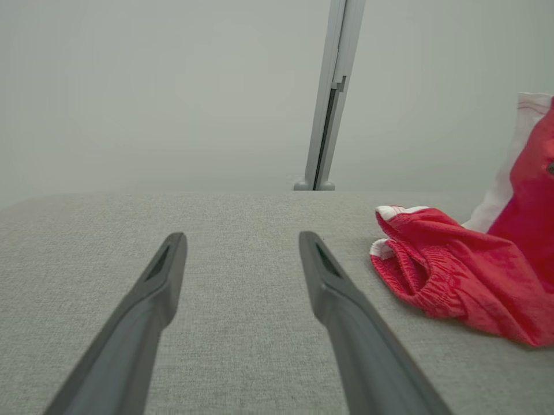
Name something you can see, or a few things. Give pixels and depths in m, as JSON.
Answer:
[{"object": "garment", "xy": [486, 282], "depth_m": 0.229}]

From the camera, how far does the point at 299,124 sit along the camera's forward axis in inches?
28.18

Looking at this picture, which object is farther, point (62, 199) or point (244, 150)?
point (244, 150)

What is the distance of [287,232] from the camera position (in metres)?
0.329

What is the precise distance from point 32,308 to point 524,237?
16.51 inches

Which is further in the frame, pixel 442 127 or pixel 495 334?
pixel 442 127

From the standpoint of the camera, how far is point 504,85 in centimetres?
72.8

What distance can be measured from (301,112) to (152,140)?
373 millimetres

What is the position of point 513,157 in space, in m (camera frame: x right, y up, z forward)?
(0.226, 0.048, 0.286)

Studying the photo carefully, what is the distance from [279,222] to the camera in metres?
0.349

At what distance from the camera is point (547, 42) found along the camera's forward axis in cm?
69.0

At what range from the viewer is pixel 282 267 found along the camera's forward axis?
0.272m

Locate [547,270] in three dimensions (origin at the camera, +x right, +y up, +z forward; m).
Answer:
(0.214, -0.050, 0.232)

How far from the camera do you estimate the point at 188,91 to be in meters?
0.640

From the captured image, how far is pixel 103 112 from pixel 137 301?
2.358 feet

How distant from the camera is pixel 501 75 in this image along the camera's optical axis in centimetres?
71.7

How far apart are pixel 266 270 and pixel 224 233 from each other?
7.6 cm

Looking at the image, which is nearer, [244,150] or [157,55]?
[157,55]
